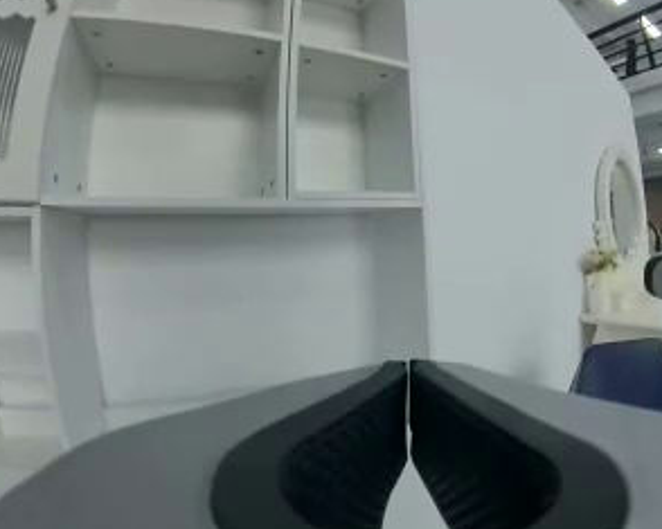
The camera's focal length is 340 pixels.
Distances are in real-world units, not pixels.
Q1. Compute the norm of the vector from the spot at <221, 383> to the spot at <127, 145>.
A1. 0.592 m.

Q2. distance from the spot at <426, 176> to the spot at <307, 194>?
A2. 0.489 m.

Q3. Depth estimate for the spot at <127, 145>, please.
A3. 0.727 m.

Q4. Estimate how far from the lens the spot at <136, 228> is.
A4. 0.754 m.

